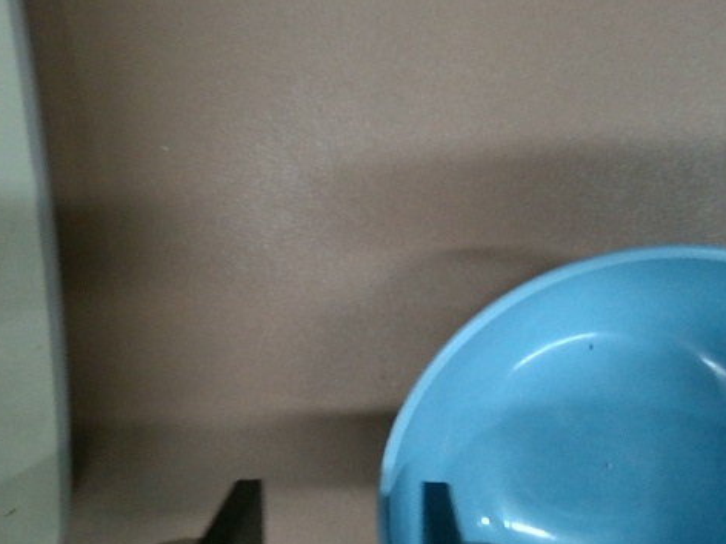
Query: What depth does the camera see pixel (x=268, y=275) at, in centimeters? No need to be exact.
Result: About 19 cm.
Query: Depth reading at pixel (x=328, y=374), in centimeters? No need to be exact.
Result: About 19 cm.
Query: I want to know how far pixel (x=243, y=177) is from the camera. (in centimeters) No need to be exact.
Result: About 19 cm.
Query: Depth to pixel (x=451, y=218), please. (in centimeters) No need to be exact.
Result: About 18 cm.
Query: Measure the straight-line distance from pixel (x=445, y=211) to pixel (x=328, y=374). (in centimeters) No need to be exact.
Result: About 6 cm.
